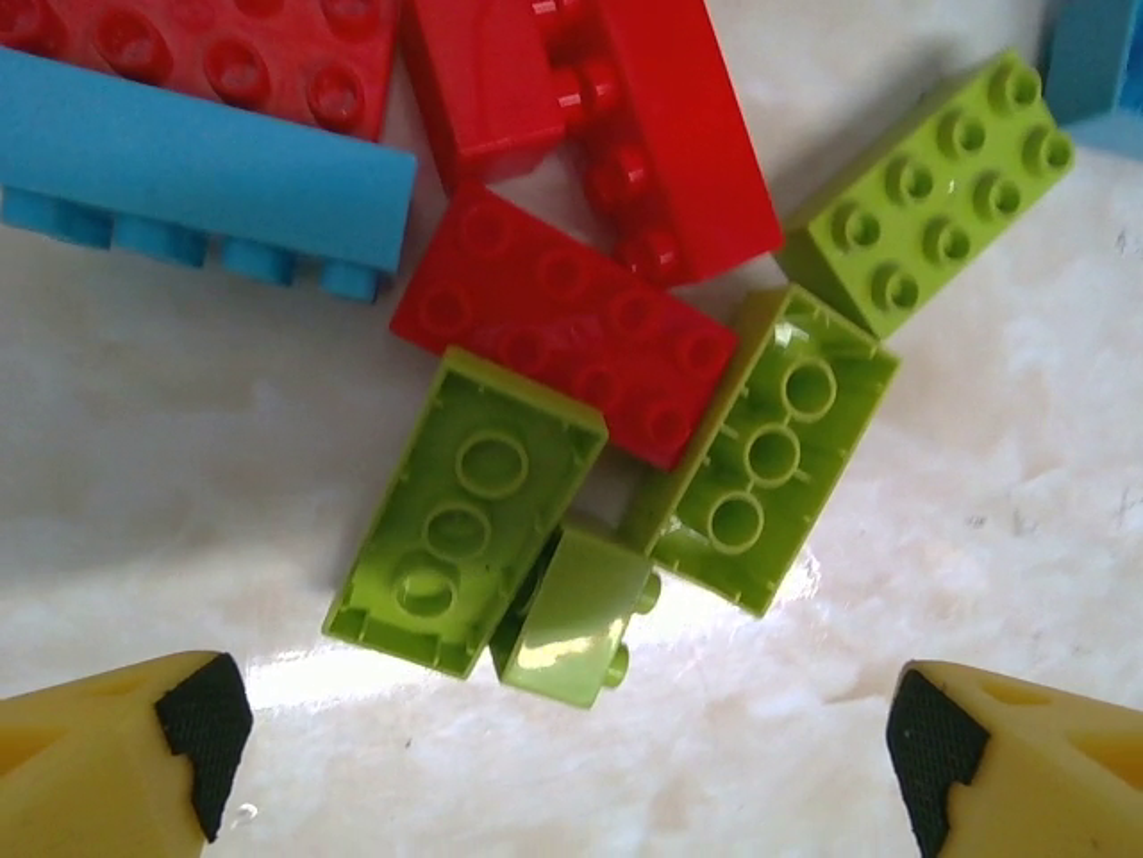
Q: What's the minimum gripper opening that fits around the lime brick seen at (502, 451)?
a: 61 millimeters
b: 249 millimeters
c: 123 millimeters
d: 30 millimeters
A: d: 30 millimeters
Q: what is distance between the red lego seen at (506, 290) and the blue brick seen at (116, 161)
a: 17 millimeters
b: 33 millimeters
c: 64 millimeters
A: c: 64 millimeters
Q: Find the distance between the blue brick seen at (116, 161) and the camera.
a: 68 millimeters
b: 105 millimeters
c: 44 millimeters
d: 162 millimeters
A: b: 105 millimeters
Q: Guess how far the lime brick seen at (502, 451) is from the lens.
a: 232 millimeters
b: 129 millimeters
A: b: 129 millimeters
